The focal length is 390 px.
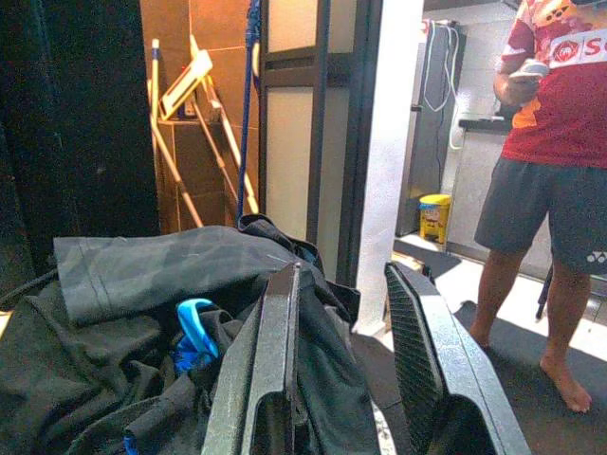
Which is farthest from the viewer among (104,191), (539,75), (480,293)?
(480,293)

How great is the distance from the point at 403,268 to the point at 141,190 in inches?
15.63

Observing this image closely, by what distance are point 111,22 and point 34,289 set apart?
0.26 meters

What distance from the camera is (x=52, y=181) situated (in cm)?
36.8

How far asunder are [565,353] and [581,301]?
18.6 centimetres

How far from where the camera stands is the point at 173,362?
0.790ft

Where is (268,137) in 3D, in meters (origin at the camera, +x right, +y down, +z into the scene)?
(-0.105, -0.252, 1.137)

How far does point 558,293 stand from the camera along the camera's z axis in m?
1.19

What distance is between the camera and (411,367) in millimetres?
83

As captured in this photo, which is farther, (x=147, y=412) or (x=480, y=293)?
(x=480, y=293)

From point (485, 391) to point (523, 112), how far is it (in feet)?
4.14

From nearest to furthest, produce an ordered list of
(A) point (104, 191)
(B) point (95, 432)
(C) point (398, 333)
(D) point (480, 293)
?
(C) point (398, 333) < (B) point (95, 432) < (A) point (104, 191) < (D) point (480, 293)

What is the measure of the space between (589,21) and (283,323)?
1.26m

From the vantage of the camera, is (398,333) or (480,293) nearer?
(398,333)

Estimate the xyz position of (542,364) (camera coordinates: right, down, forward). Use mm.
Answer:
(786, 465, 1264)

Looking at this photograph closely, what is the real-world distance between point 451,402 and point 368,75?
1.03 meters

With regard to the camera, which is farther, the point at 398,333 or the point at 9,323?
the point at 9,323

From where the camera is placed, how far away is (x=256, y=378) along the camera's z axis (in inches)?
2.72

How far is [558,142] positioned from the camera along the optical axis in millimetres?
1049

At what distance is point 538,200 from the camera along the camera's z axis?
43.78 inches

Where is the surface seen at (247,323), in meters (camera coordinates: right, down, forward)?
(-0.012, 0.022, 0.084)

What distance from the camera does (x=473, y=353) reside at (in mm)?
75

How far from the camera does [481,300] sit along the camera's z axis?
1336 millimetres
